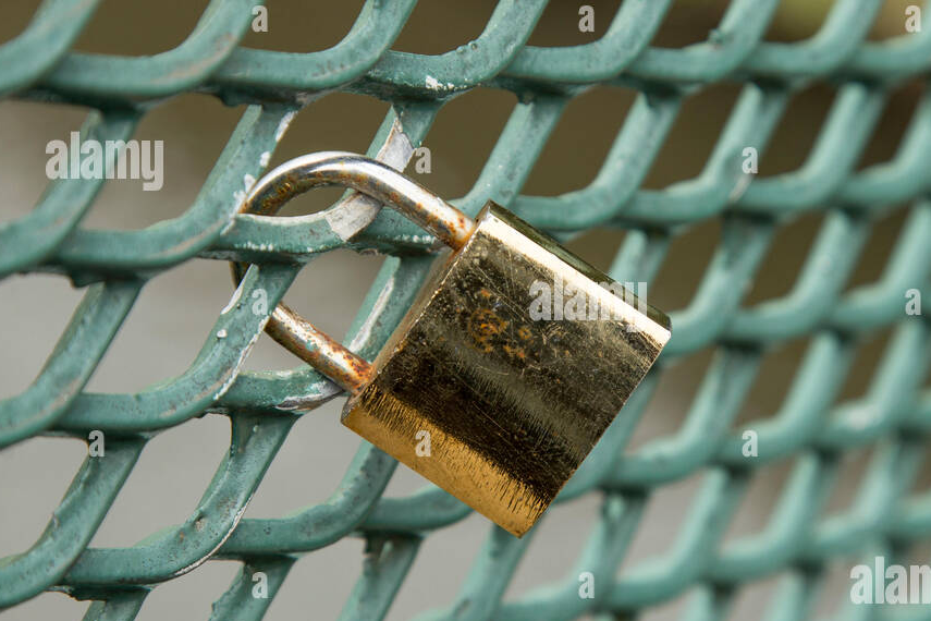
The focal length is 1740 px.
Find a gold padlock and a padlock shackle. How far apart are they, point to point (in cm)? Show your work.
Gold padlock: pixel (478, 348), depth ≈ 21.2 cm
Padlock shackle: pixel (348, 223), depth ≈ 22.8 cm
Difference in the image plane ≈ 2.4 cm
Depth difference = 22.8 − 21.2 = 1.6 cm
Distance = √(difference in the image plane² + depth difference²) = √(2.4² + 1.6²) = 2.9 cm
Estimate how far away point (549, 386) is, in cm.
21.4
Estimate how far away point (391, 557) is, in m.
0.264
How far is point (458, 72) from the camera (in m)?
0.237
